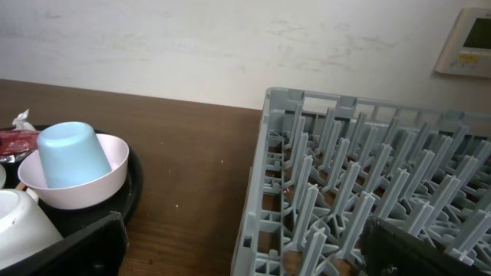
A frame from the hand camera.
the light blue cup left/right from fingers (inches; positive means right) ... -7.7
the white bowl at (79,196) distance (gripper tips) (inches) ... 10.6
the light blue cup approach depth from fingertips (inches) ... 6.9
